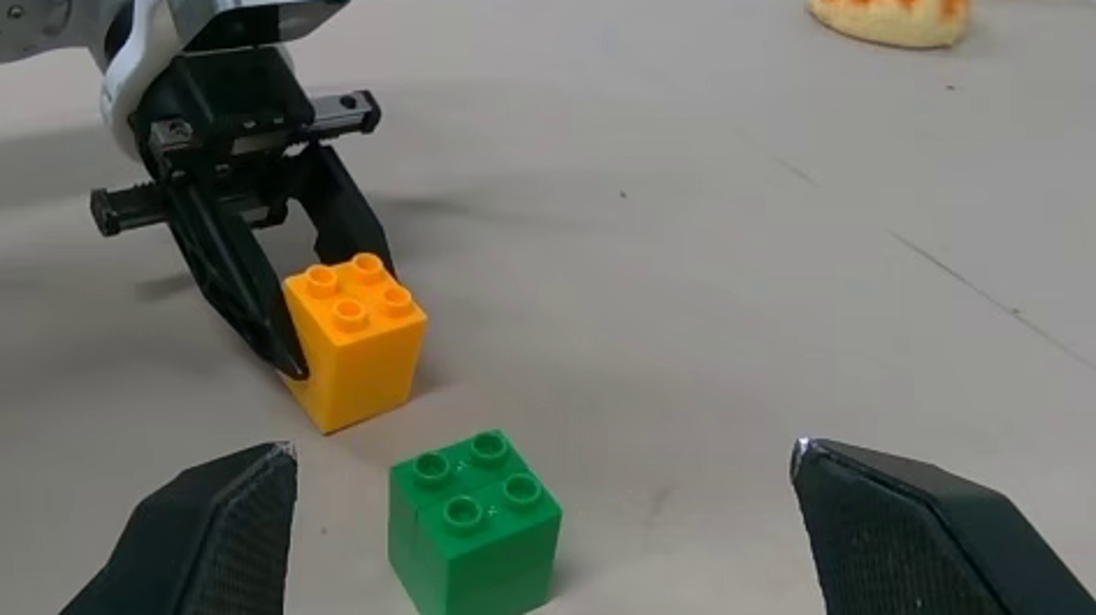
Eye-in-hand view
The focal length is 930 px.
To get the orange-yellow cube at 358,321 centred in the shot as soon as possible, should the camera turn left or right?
left
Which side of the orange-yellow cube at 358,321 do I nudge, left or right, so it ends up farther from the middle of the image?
right
